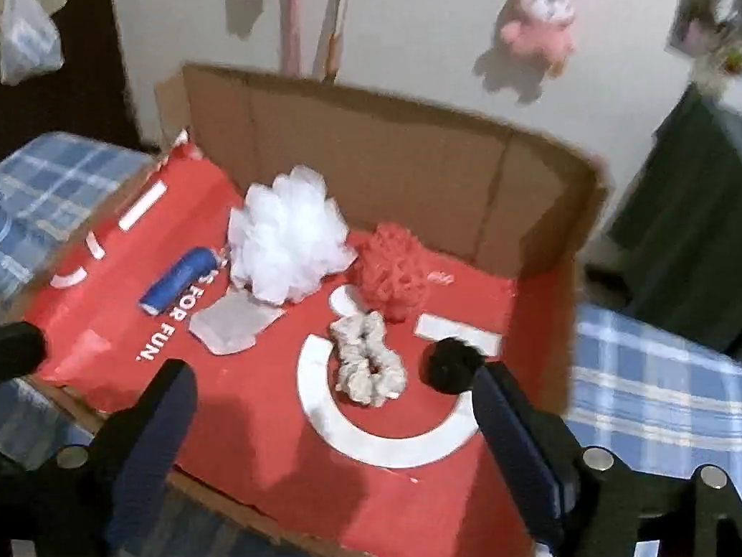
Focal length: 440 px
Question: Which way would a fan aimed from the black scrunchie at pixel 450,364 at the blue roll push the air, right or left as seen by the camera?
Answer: left

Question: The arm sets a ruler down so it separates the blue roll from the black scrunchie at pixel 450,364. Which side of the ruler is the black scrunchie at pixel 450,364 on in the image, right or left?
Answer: right

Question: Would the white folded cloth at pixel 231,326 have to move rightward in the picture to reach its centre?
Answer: yes

